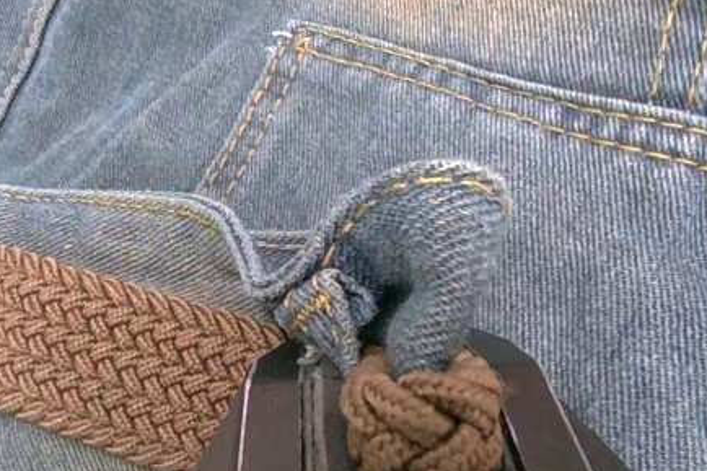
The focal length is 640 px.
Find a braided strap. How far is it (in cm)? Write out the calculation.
Location: (132, 370)
Endpoints: (6, 411), (51, 259)
Span in the image = sqrt((51 - 6)^2 + (411 - 259)^2) = 159 px
Actual span ≈ 2.7 cm
Depth = focal length * actual span / span in the image = 640 * 2.7 / 159 = 10.9 cm
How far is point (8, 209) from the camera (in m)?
0.118
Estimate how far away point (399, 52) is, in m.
0.126
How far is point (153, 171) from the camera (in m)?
0.131
